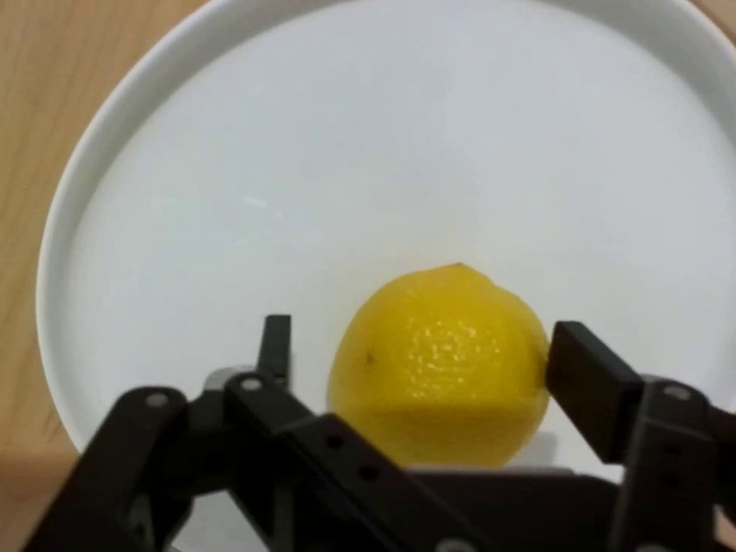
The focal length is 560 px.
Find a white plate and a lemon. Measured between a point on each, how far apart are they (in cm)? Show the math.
White plate: pixel (334, 144), depth ~ 17.8 cm
Lemon: pixel (436, 376), depth ~ 15.9 cm
Offset in the image plane ~ 7.6 cm
Depth offset = 17.8 - 15.9 = 1.9 cm
Distance = sqrt(offset in the image plane**2 + depth offset**2) = sqrt(7.6**2 + 1.9**2) = 7.8 cm
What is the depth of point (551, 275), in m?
0.20
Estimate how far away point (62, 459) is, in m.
0.23
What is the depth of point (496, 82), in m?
0.17
